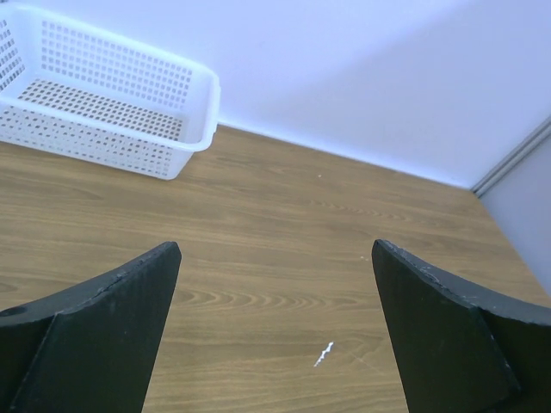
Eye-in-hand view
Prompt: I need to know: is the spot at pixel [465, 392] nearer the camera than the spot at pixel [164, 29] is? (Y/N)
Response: Y

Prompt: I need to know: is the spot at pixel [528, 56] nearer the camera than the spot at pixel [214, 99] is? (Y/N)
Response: N

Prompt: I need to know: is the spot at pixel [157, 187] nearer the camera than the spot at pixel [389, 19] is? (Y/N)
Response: Y

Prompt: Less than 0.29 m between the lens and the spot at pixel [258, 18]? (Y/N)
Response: N

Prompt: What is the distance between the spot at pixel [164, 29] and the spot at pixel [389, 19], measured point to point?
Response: ~0.411 m

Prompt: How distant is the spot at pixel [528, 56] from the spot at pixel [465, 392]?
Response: ~0.887 m

